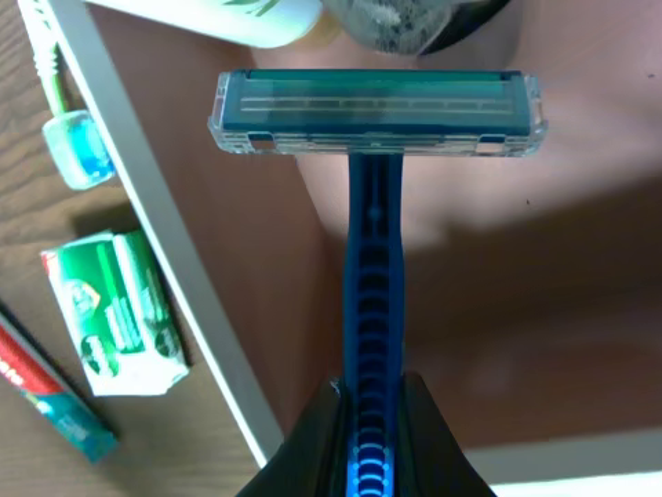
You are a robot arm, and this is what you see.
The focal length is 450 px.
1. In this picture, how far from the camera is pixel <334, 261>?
203 millimeters
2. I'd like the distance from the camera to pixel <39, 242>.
284 millimeters
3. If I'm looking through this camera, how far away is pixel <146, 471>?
307 millimeters
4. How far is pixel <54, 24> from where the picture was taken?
115 millimeters
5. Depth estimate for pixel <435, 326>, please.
197 millimeters
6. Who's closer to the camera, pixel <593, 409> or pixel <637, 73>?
Pixel <593, 409>
